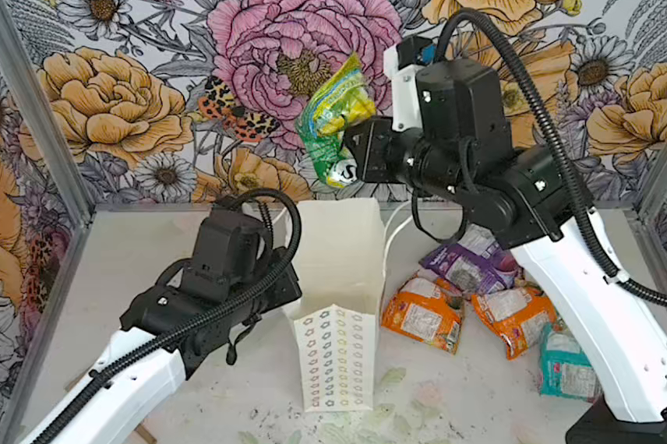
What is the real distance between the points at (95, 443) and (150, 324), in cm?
11.4
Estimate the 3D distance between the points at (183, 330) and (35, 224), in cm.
72.0
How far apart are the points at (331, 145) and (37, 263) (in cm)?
70.6
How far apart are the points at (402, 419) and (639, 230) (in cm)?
67.6
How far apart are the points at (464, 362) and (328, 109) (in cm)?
54.6
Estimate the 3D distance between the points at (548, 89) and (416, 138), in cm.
59.8
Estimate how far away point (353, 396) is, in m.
0.928
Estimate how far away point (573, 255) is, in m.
0.474
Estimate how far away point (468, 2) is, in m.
0.948
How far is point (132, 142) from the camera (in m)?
1.156
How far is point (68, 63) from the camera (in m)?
1.021
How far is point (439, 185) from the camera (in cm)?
54.8
